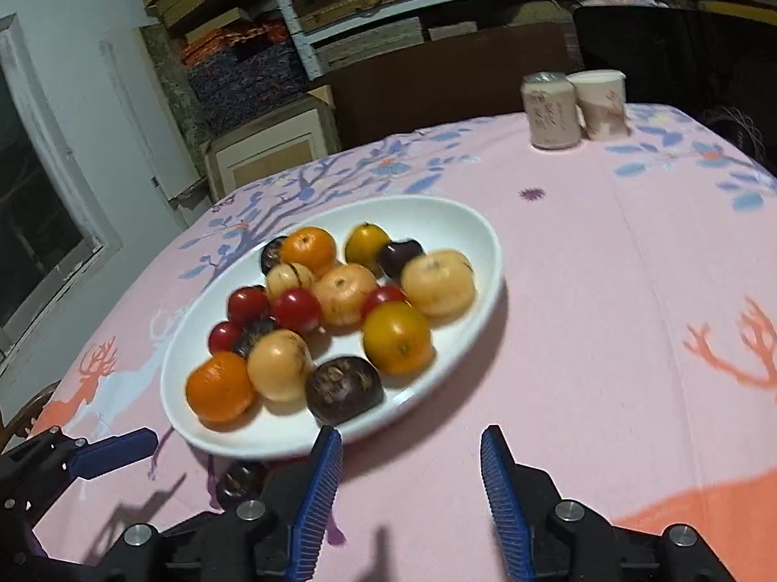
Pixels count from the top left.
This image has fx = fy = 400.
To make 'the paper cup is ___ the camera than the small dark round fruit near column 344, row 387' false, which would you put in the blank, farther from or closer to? closer to
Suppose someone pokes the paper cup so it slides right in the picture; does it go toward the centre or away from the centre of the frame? away from the centre
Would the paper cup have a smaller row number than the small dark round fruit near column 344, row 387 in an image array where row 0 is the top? yes
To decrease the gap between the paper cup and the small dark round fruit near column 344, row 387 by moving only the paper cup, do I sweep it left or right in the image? left
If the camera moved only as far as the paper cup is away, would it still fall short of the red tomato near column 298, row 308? no
